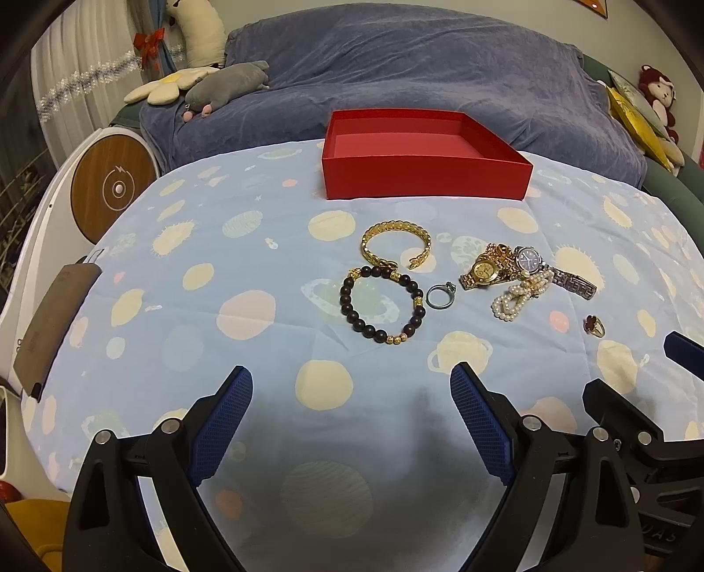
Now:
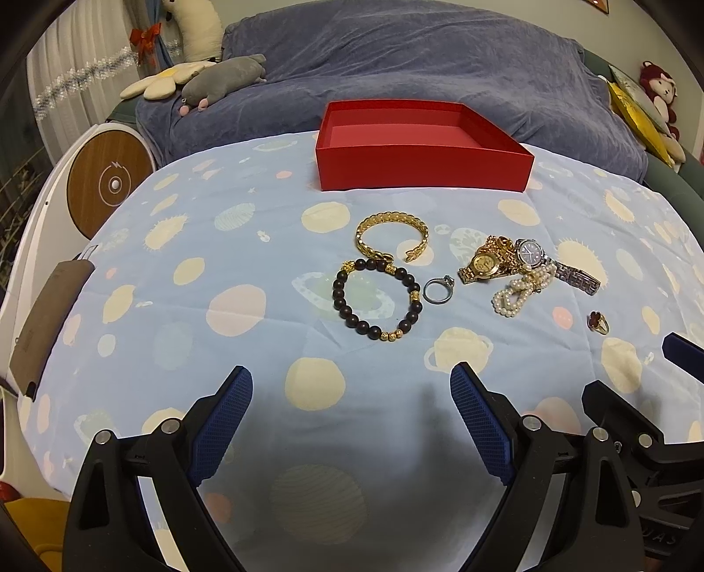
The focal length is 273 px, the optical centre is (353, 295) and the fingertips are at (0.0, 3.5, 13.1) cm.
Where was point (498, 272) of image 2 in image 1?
[497, 278]
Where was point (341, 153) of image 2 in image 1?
[346, 163]
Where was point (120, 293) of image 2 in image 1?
[128, 297]
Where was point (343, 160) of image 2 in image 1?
[348, 169]
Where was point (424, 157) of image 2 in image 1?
[426, 167]
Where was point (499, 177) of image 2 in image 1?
[498, 186]
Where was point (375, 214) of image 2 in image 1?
[379, 223]
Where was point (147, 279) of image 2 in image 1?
[155, 283]
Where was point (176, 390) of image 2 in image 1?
[186, 392]
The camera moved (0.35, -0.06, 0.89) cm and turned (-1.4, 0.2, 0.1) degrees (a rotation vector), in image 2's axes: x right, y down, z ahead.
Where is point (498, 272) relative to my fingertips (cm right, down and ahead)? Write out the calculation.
In image 1: (497, 278)
Lens distortion: too large to triangulate
Depth by eye ≈ 18.6 cm
Right of the camera ≈ 11.0 cm
Down from the camera ≈ -1.8 cm
Offset = (right, down, depth) - fingertips = (11.0, -1.8, 18.6) - (0.0, 3.5, 13.1) = (11.0, -5.3, 5.5) cm
Between the fingers? no
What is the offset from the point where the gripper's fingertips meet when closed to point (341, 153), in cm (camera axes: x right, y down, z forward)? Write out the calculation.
In image 1: (346, 163)
Lens distortion: too large to triangulate
Depth by eye ≈ 23.7 cm
Right of the camera ≈ -1.2 cm
Down from the camera ≈ -13.6 cm
Offset = (right, down, depth) - fingertips = (-1.2, -13.6, 23.7) - (0.0, 3.5, 13.1) = (-1.2, -17.1, 10.6) cm
Between the fingers? no
